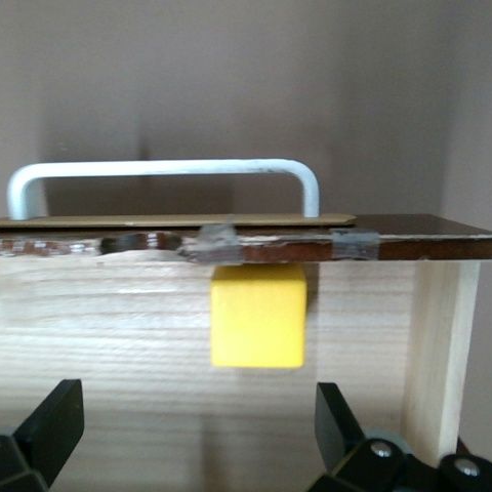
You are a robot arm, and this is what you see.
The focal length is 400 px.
[request] For the TCP to reach the white handle, what translation is needed in the TCP frame?
A: 103 mm right; 85 mm up; 63 mm forward
B: 103 mm left; 85 mm down; 63 mm forward
C: 103 mm left; 85 mm up; 63 mm forward
D: 103 mm right; 85 mm down; 63 mm forward
[reply] C
[request] vertical gripper-frame offset to the yellow block?
A: 27 mm down
B: 27 mm up
[reply] B
[request] Give the lateral move that would center the gripper on the yellow block.
A: 26 mm left
B: 26 mm right
[reply] B
[request] Tell me whether the jaws would still fall short of the yellow block once pushed 20 mm along their axis.
A: No
B: Yes
[reply] B
